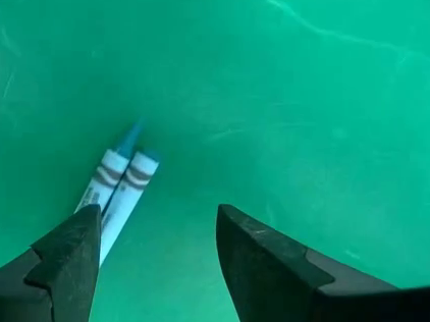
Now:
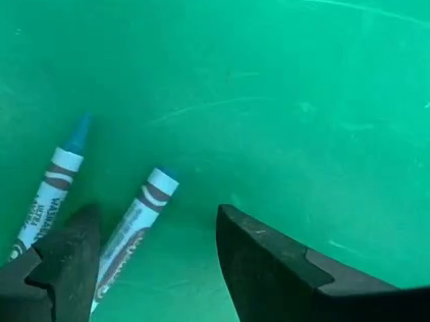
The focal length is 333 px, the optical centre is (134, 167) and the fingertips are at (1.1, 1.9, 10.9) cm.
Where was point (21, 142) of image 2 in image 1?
[81, 145]
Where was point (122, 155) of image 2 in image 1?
[166, 162]
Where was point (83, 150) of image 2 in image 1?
[130, 154]
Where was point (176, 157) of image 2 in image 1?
[217, 170]
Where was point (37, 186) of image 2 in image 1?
[87, 184]
